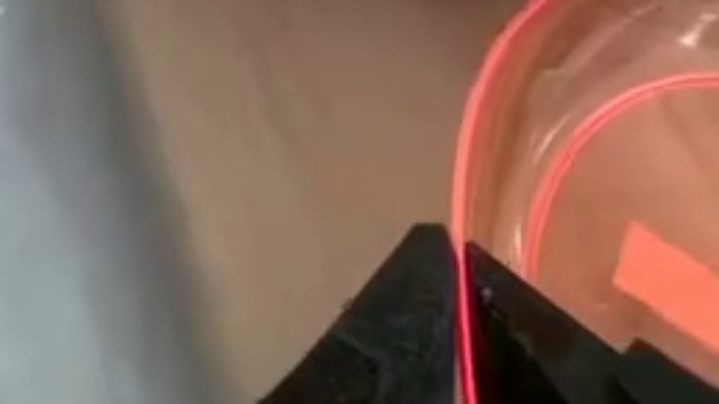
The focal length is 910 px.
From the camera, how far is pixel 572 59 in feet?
0.503

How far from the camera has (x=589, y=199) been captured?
152 millimetres

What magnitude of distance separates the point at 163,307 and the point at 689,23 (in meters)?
0.111

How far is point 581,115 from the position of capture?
0.155 metres

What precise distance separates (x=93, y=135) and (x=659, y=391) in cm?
14.1

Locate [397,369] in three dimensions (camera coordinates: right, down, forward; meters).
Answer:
(0.003, 0.013, 0.071)

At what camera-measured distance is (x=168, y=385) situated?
162 mm

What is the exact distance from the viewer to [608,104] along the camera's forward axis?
0.519 ft

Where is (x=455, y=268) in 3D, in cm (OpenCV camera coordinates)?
(1.0, 0.7, 9.3)

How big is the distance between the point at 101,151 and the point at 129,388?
49mm

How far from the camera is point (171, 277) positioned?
0.172 metres

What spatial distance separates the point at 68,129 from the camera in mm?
182

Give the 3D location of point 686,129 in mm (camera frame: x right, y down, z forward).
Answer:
(59, -13, 162)

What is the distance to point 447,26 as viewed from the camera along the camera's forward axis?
0.177m

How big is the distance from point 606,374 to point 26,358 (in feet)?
0.386

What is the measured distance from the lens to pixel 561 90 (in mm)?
153
